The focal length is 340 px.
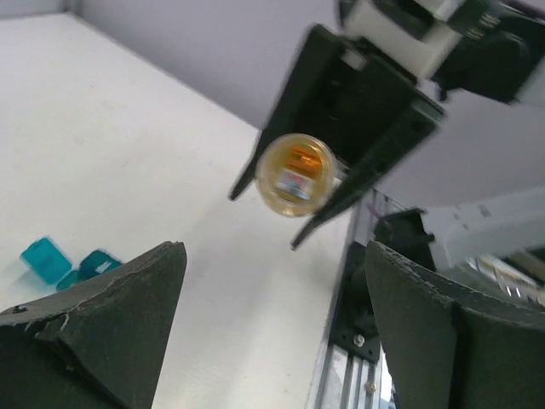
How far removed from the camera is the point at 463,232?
1.204 ft

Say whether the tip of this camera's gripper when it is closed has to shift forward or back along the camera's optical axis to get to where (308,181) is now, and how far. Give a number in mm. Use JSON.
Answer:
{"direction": "forward", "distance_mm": 34}

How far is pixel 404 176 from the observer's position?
70.0cm

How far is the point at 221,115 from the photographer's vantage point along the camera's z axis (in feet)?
2.17

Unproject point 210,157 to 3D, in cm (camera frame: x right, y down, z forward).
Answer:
(-10.4, -8.5, 55.9)

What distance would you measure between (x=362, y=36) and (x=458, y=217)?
0.866 feet

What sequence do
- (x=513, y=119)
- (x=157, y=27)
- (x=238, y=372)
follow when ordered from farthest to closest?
(x=157, y=27) > (x=513, y=119) > (x=238, y=372)

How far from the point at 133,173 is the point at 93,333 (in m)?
0.42

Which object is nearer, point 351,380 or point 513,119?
point 351,380

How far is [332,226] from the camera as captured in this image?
0.57 meters

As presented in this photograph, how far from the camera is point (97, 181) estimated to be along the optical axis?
16.85 inches

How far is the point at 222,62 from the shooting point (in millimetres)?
678

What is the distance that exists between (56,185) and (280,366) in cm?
33.8

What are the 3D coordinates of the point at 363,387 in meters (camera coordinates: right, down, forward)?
(0.107, 0.213, 0.394)

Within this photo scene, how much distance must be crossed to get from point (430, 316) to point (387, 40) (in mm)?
178

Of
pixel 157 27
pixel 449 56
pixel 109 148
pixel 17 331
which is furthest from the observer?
pixel 157 27

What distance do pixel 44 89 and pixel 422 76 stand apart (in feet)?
1.77

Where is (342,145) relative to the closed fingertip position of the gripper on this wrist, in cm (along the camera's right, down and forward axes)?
(5.3, -6.6, 10.4)

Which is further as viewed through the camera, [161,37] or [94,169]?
[161,37]

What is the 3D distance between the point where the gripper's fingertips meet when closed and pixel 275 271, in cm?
31.2

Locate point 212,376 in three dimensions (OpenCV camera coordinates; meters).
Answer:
(-0.060, 0.167, 0.329)

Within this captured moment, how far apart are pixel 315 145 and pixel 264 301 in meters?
0.28

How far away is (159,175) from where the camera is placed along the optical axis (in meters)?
0.48

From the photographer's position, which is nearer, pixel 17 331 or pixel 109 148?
pixel 17 331

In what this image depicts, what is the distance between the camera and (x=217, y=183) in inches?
20.55

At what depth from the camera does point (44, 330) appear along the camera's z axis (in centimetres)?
6.1

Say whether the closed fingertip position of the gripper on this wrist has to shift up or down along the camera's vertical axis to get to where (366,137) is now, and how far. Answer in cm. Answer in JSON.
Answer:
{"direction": "up", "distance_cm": 6.8}
